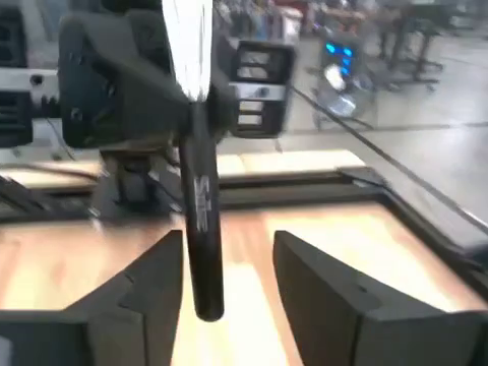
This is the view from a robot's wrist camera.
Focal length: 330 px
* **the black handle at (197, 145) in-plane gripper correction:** 1.0 centimetres to the left, then 3.1 centimetres up
